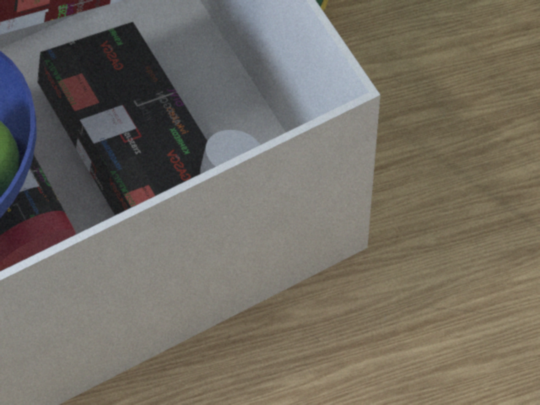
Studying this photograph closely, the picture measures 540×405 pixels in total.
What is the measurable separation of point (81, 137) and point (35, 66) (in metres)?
0.105

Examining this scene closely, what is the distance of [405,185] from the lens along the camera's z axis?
1375mm

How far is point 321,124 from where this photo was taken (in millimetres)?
1148

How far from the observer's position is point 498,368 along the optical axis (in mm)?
1303

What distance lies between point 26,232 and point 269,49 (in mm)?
231

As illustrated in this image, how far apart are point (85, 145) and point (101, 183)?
3.1 centimetres

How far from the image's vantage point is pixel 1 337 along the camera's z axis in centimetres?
116.0

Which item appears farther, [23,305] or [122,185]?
[122,185]

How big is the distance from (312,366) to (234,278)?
92 millimetres

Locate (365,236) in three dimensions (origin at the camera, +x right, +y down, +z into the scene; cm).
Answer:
(7.1, 2.5, 133.2)

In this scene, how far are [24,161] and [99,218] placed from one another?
0.191 metres

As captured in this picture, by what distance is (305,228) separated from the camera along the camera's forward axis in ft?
4.149

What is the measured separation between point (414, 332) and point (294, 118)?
18.5 centimetres

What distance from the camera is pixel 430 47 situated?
1.433 metres

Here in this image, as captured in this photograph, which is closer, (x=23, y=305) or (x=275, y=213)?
(x=23, y=305)

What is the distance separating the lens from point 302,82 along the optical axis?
1288mm

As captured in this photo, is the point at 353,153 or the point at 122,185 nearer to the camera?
the point at 353,153

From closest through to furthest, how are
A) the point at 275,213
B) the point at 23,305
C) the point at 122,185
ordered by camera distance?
the point at 23,305 → the point at 275,213 → the point at 122,185

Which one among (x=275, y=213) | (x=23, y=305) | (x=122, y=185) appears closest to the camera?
(x=23, y=305)

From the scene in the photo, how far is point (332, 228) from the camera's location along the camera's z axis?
128.8cm

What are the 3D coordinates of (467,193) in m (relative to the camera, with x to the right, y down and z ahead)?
(0.151, -0.007, 1.371)

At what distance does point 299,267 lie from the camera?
131.5 centimetres

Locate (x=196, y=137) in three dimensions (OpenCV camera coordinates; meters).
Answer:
(-0.055, -0.049, 1.349)
